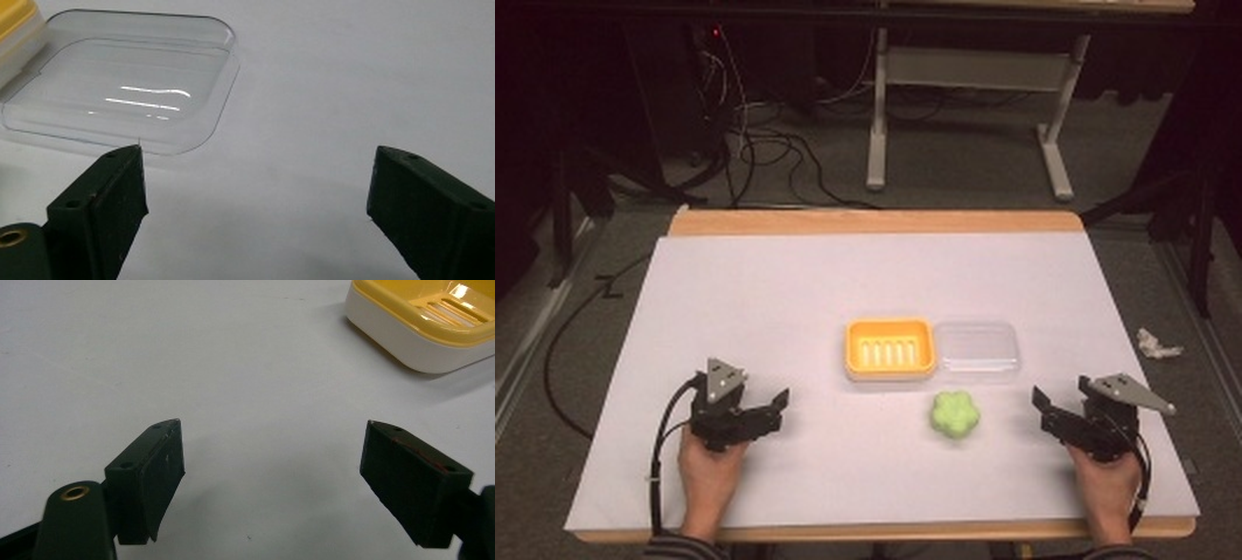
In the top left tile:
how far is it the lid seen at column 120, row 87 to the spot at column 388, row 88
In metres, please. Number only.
0.156

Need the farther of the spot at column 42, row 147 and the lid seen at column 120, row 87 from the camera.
lid seen at column 120, row 87

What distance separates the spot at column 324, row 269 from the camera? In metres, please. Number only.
0.118

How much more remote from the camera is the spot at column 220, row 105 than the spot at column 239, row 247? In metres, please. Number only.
0.055

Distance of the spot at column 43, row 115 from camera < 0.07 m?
No.

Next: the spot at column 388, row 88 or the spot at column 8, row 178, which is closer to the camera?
spot at column 8, row 178

